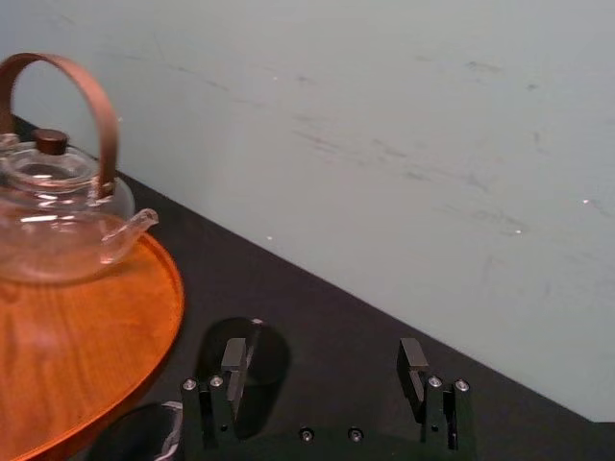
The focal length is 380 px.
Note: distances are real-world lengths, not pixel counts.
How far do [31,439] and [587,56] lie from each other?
1.724 feet

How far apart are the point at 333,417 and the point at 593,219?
0.321 m

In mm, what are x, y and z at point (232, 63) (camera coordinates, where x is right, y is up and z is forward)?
(-99, 221, 482)

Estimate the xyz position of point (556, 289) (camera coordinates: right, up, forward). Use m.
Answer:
(0.270, -0.058, 0.410)

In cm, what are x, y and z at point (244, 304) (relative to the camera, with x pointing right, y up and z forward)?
(-7.1, -7.5, 41.3)

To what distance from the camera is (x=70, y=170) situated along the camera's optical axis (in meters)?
0.339

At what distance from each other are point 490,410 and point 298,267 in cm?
27.8

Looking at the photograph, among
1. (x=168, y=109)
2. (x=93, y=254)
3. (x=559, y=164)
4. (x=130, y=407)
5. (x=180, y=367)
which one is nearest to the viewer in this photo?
(x=130, y=407)

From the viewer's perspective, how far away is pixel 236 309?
40.2 cm

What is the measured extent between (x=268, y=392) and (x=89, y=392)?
12.9cm

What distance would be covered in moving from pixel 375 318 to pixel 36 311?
347mm

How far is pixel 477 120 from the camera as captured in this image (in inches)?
15.46

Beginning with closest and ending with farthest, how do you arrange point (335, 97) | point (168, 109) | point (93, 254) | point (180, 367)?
point (180, 367)
point (93, 254)
point (335, 97)
point (168, 109)

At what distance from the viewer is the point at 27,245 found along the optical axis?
319 mm

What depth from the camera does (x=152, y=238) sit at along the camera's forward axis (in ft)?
1.428

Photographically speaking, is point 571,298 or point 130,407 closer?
point 130,407

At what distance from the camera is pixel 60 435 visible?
0.778 feet

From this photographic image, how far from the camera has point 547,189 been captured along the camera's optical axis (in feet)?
1.266

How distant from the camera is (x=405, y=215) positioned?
452 mm

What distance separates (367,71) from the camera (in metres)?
0.422

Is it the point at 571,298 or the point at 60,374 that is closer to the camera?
the point at 60,374

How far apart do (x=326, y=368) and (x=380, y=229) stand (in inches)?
7.31

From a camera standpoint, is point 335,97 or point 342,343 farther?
point 335,97
